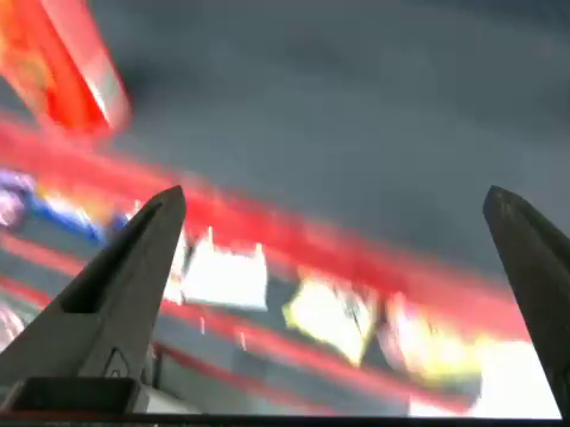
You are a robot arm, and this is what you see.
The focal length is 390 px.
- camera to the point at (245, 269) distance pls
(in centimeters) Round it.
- 66 centimeters
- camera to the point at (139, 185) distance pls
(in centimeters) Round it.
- 28 centimeters
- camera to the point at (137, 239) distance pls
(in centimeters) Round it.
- 10 centimeters
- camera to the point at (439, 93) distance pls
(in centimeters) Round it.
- 33 centimeters
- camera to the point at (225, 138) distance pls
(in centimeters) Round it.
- 29 centimeters
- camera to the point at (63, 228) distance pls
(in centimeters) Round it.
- 71 centimeters
